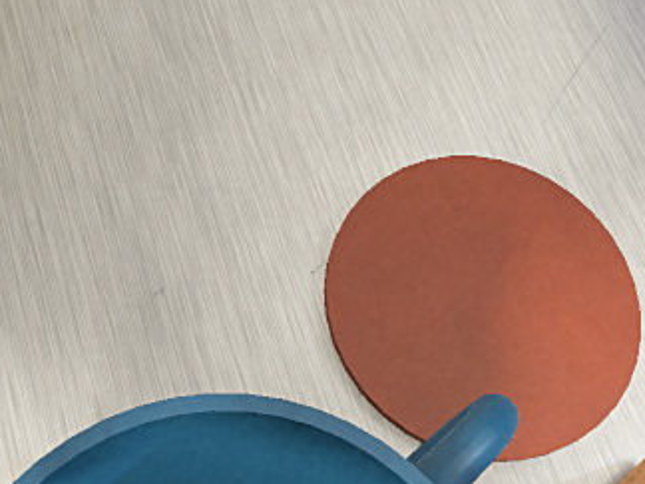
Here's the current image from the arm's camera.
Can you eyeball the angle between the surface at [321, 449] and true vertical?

2 degrees

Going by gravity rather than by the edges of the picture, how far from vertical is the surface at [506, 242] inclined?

90 degrees

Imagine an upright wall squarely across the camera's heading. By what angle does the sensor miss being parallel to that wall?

65 degrees

